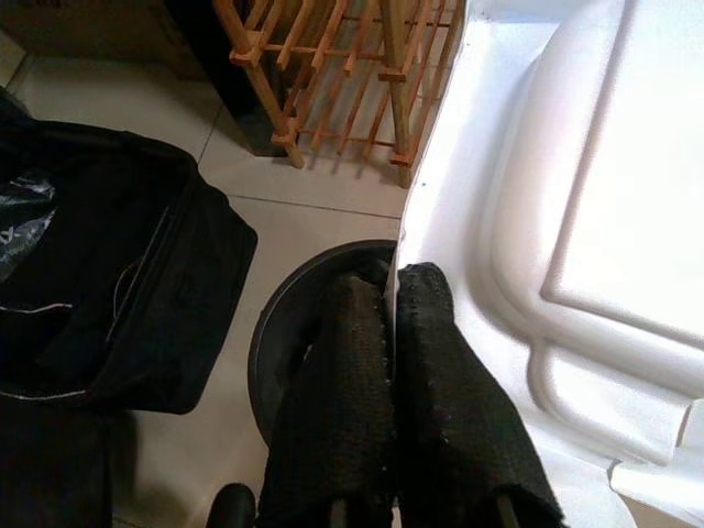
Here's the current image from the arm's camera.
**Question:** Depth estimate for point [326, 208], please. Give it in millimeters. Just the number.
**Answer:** 721

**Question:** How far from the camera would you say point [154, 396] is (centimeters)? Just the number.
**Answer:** 56.8

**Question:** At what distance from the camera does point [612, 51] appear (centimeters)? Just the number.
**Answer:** 10.1

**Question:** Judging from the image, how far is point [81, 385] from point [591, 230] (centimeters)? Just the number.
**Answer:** 51.8

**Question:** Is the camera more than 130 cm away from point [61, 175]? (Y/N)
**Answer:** N.

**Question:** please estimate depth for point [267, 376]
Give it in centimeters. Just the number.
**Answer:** 44.7

